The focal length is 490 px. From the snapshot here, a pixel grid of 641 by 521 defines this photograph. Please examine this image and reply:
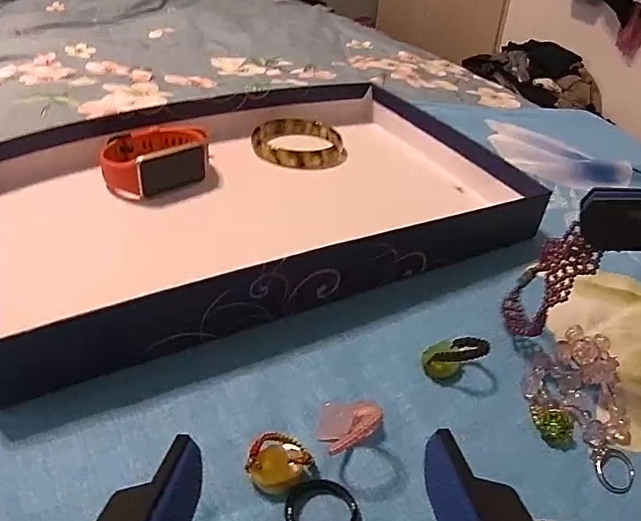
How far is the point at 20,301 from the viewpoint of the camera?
0.630 ft

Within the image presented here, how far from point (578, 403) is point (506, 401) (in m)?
0.035

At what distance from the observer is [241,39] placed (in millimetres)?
1008

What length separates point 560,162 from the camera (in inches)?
14.95

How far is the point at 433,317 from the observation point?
0.697 ft

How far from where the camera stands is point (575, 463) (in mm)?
156

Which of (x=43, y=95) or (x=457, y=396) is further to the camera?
(x=43, y=95)

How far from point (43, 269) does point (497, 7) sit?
2.153 meters

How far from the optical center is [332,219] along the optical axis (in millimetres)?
266

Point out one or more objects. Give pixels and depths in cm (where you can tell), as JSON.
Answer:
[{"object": "orange watch", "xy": [156, 165], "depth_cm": 25.6}, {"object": "dark blue tray", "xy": [228, 305], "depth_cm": 18.1}, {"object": "bangle", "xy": [300, 143]}, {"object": "purple beaded bracelet", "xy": [553, 277]}, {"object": "black ring", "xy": [322, 514]}]

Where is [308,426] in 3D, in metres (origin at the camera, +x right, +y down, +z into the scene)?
(-0.004, 0.056, 0.161)

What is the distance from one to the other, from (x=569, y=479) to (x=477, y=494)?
3.70 inches

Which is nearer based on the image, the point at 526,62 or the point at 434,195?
the point at 434,195

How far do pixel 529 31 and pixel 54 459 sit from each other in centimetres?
211.1

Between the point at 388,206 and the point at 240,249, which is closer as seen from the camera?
the point at 240,249

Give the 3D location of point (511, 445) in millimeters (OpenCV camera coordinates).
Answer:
(70, 66, 161)

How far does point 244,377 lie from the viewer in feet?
0.575

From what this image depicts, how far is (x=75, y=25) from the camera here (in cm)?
106.6
